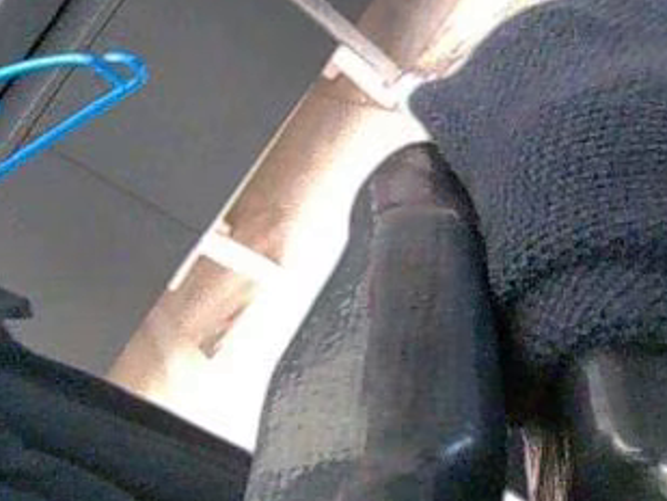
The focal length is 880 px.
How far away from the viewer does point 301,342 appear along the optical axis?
0.068 meters

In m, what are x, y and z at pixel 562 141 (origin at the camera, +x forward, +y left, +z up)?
(0.069, -0.019, 0.009)

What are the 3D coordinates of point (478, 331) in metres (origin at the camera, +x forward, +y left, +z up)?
(0.061, -0.010, -0.006)

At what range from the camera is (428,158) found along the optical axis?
0.281 feet

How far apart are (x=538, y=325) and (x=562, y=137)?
1.6cm

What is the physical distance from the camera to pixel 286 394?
64 millimetres

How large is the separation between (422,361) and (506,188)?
0.064ft

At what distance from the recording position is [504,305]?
0.217 ft

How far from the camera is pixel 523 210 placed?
67mm

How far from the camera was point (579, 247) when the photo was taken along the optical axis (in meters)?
0.063

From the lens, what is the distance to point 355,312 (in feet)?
0.210

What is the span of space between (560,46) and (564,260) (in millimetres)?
32

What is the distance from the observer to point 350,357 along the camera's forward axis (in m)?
0.060

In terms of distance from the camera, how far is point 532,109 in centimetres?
7.5

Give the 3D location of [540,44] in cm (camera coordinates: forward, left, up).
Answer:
(8.7, -2.1, 2.1)
